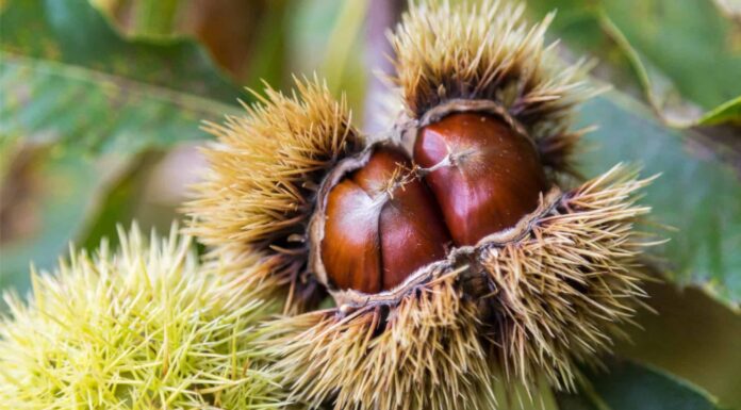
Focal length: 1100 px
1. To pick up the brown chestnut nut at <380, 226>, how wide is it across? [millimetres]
~27mm
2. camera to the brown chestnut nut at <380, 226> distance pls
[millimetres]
~207mm
